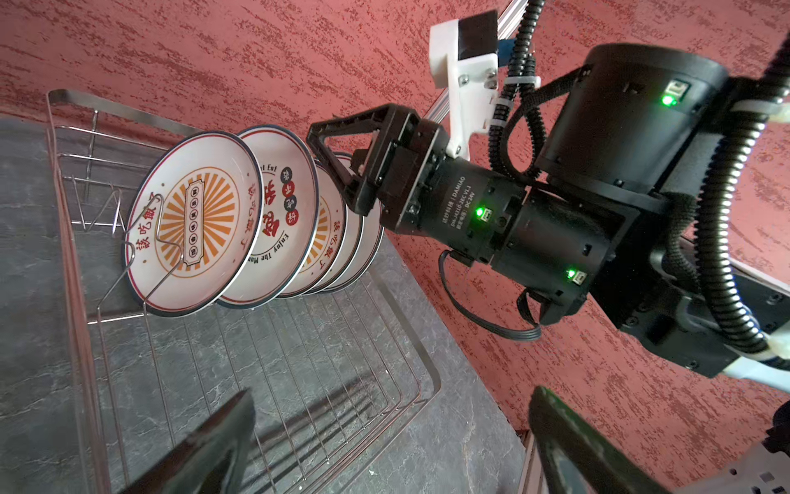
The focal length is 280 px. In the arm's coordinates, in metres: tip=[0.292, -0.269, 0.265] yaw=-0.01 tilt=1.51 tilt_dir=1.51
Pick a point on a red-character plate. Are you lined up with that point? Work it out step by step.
Red-character plate: pixel (278, 214)
Spot straight below the gripper: below the image
Error right in the image ≈ -0.068 m
Error up in the image ≈ 0.236 m
Image right, in the arm's axes = (cos(yaw), sin(yaw)) = (cos(-0.01), sin(-0.01)) = (1.000, -0.010)
Image up, in the arm's axes = (-sin(yaw), cos(yaw)) = (0.010, 1.000)
Move = error right · image right + error up · image up = -0.068 · (1.000, -0.010) + 0.236 · (0.010, 1.000) = (-0.066, 0.237) m
Goal = tip + move = (0.292, -0.269) + (-0.066, 0.237) = (0.226, -0.032) m
Length of the move = √((-0.066)² + 0.237²) = 0.246 m
Lined up (within 0.02 m)? 0.246 ≥ 0.02, so no
